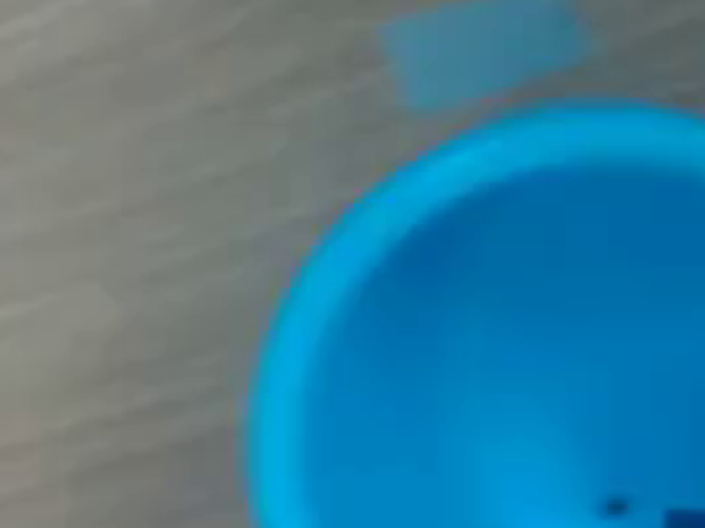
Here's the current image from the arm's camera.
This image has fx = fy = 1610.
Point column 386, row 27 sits 28.0 centimeters from the camera.
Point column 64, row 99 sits 28.9 centimeters from the camera.
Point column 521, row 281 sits 28.3 centimeters from the camera.
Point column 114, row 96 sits 28.8 centimeters from the camera.
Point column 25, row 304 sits 30.0 centimeters from the camera.
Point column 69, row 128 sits 29.0 centimeters from the camera.
